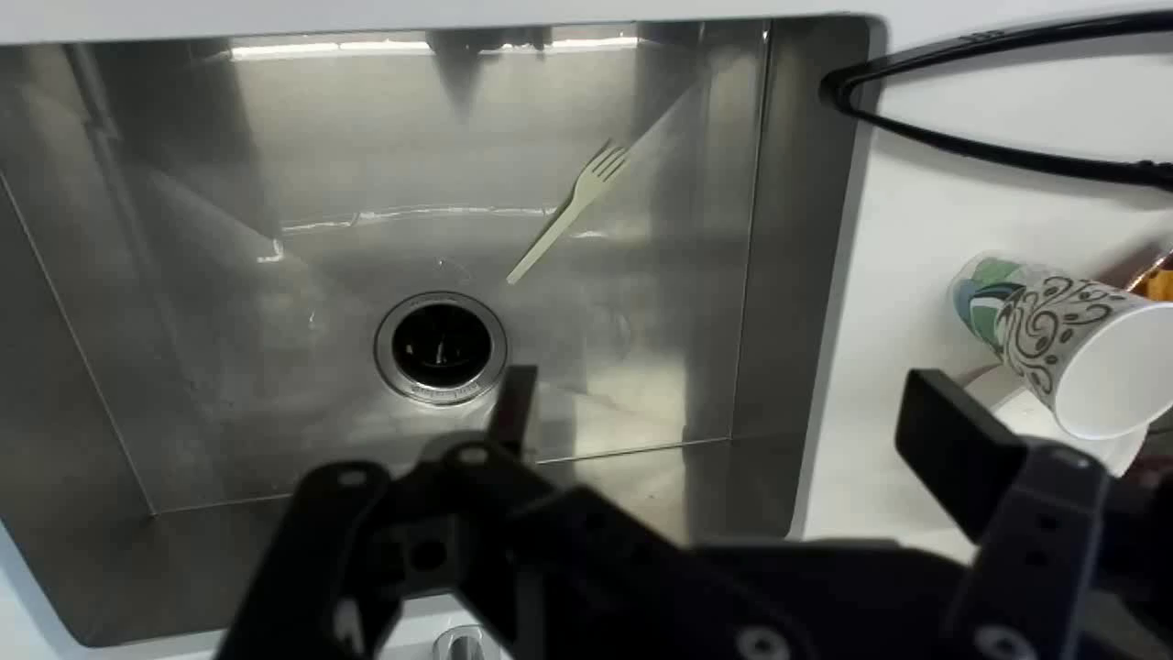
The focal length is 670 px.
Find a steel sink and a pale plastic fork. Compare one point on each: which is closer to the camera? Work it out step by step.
Steel sink: pixel (641, 312), depth ≈ 62.6 cm
Pale plastic fork: pixel (568, 211), depth ≈ 56.5 cm
Depths: 56.5 < 62.6
Answer: pale plastic fork
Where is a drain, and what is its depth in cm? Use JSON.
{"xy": [441, 347], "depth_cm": 61.6}
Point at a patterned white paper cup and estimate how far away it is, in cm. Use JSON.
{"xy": [1054, 335], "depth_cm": 37.4}
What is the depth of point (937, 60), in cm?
36.5
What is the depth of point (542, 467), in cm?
68.8
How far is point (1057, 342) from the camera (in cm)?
36.9
